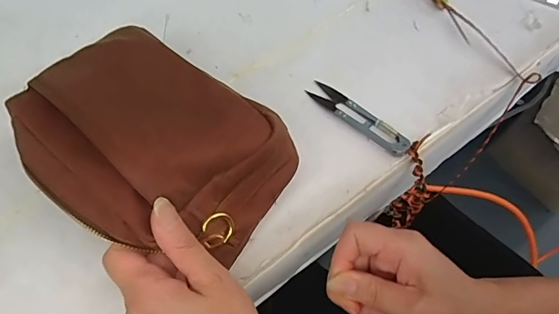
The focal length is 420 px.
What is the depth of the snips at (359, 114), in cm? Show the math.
Endpoints: (314, 81), (410, 147)
Actual size ≈ 10.2 cm
Apparent size = √((410 − 314)² + (147 − 81)²) = 116 px
Depth = focal length × actual size / apparent size = 420 × 10.2 / 116 = 36.9 cm
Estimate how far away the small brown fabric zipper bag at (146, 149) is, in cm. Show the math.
Endpoints: (34, 77), (260, 221)
Actual size ≈ 18.6 cm
Apparent size = √((260 − 34)² + (221 − 77)²) = 268 px
Depth = focal length × actual size / apparent size = 420 × 18.6 / 268 = 29.1 cm
